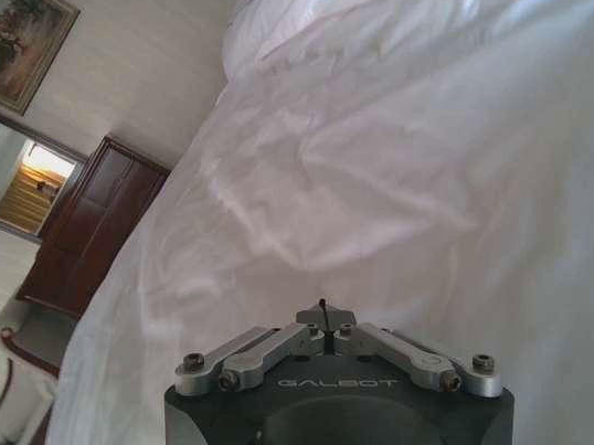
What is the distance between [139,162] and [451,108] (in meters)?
2.599

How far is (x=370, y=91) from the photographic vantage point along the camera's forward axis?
1.469ft

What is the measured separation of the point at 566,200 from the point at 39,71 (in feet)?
10.659

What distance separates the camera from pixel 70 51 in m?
2.788

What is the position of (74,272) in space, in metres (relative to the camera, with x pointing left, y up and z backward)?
(1.383, -0.309, -2.697)

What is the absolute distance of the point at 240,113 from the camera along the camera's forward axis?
83.3 centimetres

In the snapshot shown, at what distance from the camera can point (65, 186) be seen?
2940 millimetres

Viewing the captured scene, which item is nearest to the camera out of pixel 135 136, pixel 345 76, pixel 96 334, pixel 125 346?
pixel 345 76

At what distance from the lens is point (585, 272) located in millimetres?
185

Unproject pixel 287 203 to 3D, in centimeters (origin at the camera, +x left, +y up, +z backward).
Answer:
(1.0, 2.1, -47.3)

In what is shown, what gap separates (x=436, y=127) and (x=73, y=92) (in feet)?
10.091

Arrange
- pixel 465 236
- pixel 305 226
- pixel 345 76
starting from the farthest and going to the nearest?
pixel 345 76, pixel 305 226, pixel 465 236

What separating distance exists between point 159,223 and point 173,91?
7.552 feet

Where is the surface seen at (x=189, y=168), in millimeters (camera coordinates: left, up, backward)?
(272, 138, -1099)

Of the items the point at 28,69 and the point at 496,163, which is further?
the point at 28,69

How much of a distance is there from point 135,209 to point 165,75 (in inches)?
38.94

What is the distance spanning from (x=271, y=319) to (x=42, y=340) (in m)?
2.730

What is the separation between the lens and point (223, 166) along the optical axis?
76.0 cm

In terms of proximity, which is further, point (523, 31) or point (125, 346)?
point (125, 346)

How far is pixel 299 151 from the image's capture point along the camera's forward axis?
1.645 ft

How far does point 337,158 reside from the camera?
428 millimetres

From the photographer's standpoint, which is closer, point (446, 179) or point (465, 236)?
point (465, 236)

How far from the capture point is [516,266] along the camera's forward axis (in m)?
0.219
